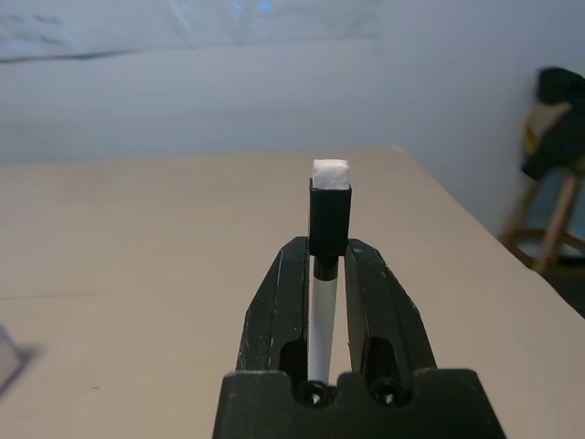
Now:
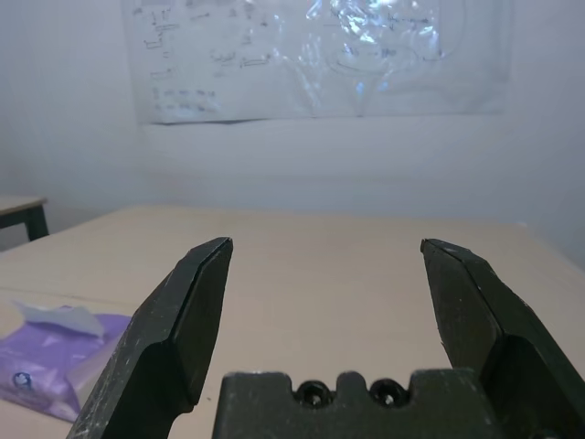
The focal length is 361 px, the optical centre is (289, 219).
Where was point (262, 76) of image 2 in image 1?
out of view
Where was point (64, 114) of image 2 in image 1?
out of view
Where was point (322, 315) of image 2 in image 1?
[212, 270]
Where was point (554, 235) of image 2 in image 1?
[425, 151]
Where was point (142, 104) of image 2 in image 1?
out of view
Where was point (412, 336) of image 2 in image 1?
hidden
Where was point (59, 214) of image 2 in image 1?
out of view
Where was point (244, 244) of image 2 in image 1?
[125, 202]
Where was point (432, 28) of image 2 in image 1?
out of view
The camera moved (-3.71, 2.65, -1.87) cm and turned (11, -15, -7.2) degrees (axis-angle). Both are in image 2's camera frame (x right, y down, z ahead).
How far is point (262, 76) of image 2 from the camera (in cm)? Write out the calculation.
Same point in image 1: out of view, so can't triangulate
Estimated depth ≈ 134.2 cm
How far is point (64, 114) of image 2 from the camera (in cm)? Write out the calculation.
Same point in image 1: out of view, so can't triangulate
Estimated depth ≈ 160.1 cm
